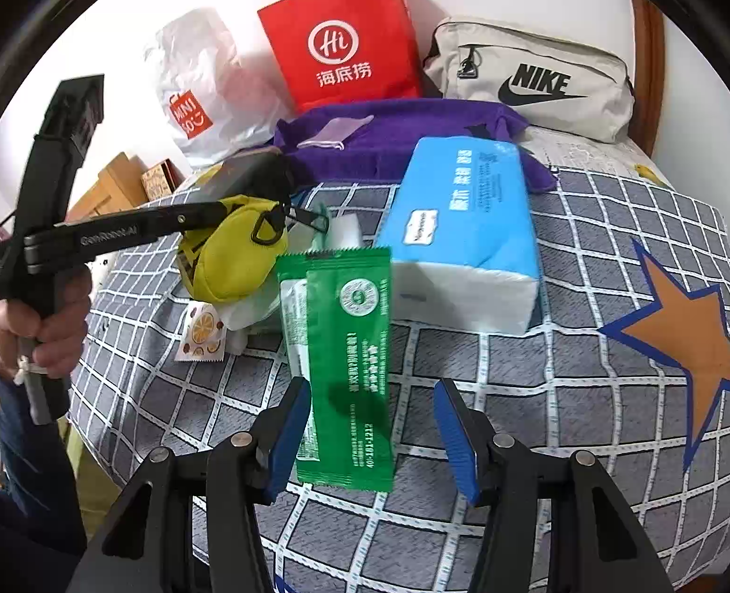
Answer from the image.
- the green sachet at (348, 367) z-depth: 13 centimeters
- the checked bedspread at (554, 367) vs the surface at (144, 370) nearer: The checked bedspread at (554, 367)
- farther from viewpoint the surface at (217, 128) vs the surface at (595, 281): The surface at (217, 128)
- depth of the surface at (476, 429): 8 centimeters
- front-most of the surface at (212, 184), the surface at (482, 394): The surface at (482, 394)
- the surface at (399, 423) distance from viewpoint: 15 centimeters
